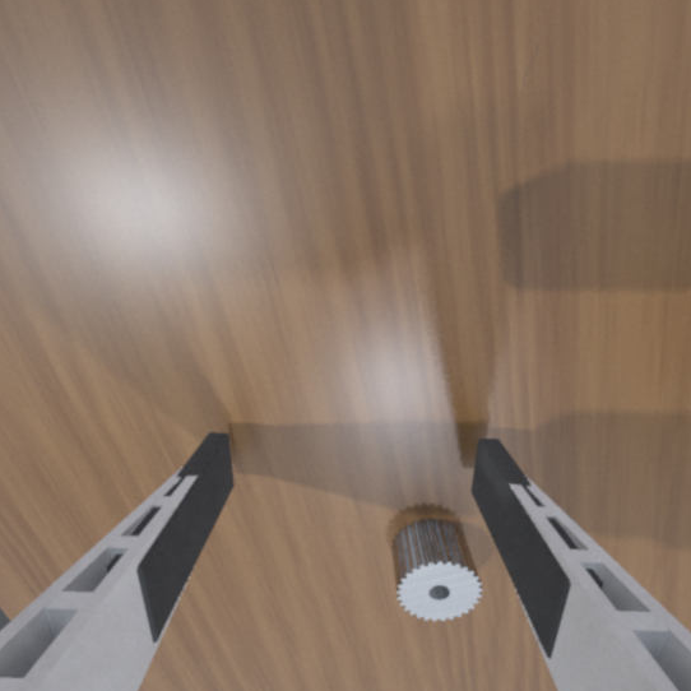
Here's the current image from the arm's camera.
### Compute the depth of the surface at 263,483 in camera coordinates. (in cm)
11.4 centimetres from the camera.

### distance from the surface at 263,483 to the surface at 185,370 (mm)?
Estimated: 46 millimetres.

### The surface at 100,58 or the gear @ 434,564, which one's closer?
Pretty sure it's the surface at 100,58.

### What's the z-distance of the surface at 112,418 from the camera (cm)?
About 10.7 centimetres from the camera.

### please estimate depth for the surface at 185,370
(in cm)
Roughly 10.0 centimetres from the viewpoint.

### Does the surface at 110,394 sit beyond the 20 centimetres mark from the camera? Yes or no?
no

